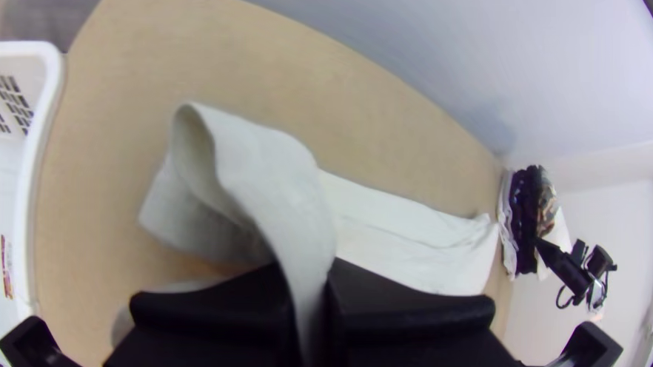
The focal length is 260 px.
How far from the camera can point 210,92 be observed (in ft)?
0.68

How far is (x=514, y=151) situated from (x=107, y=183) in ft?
4.07

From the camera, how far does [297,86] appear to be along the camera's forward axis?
0.875 feet

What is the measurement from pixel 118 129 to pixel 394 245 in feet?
1.06

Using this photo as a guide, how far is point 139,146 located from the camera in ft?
0.54

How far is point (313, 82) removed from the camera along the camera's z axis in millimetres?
281

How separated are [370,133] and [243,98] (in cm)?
16.7

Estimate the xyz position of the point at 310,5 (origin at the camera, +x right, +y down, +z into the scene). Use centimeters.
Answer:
(-2.3, -31.6, 37.3)

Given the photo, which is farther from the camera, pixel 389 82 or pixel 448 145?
pixel 448 145

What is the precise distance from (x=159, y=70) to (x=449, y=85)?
623 millimetres

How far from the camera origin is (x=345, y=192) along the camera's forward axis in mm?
280

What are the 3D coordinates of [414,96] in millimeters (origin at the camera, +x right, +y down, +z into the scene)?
(154, -152, 410)

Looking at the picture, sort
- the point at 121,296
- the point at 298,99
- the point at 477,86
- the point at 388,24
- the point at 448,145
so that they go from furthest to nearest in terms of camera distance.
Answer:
the point at 477,86 → the point at 448,145 → the point at 388,24 → the point at 298,99 → the point at 121,296

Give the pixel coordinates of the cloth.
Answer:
[270, 172]

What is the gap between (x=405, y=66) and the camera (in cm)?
52.7

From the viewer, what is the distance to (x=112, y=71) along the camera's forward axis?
152mm

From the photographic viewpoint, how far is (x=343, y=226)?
271 millimetres

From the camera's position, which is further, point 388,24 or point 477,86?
point 477,86
